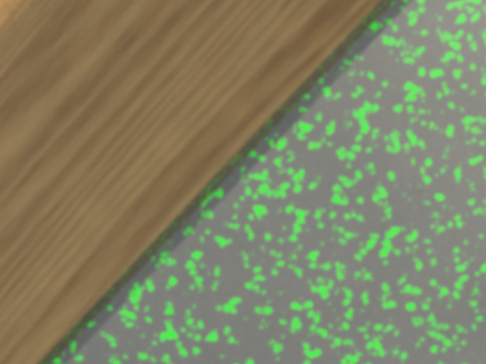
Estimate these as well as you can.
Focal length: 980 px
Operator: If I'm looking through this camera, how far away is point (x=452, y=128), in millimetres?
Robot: Roughly 180 mm.
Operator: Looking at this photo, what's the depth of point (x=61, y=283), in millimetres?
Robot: I'd estimate 999 mm.
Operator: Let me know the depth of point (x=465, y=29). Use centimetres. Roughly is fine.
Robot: Maybe 18 cm.
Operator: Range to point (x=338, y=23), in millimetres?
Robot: I'd estimate 949 mm.
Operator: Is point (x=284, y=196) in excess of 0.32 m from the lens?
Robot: No.
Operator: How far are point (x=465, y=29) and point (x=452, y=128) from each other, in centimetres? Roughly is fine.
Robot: Roughly 2 cm in a straight line.
